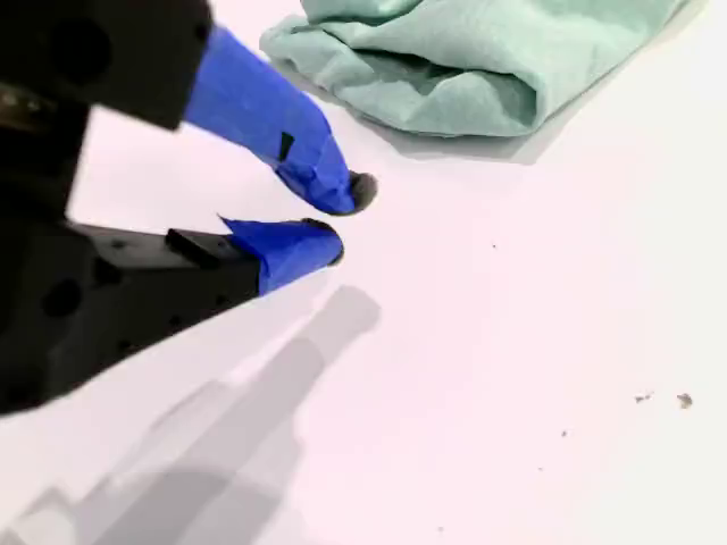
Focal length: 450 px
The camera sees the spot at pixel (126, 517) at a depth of 11 centimetres.
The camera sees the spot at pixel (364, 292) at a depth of 13 centimetres.
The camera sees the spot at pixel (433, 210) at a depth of 14 centimetres.
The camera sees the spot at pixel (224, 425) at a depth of 12 centimetres.
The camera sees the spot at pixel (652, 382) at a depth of 9 centimetres.
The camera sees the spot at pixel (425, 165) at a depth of 15 centimetres.
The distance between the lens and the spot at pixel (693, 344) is 9 centimetres.
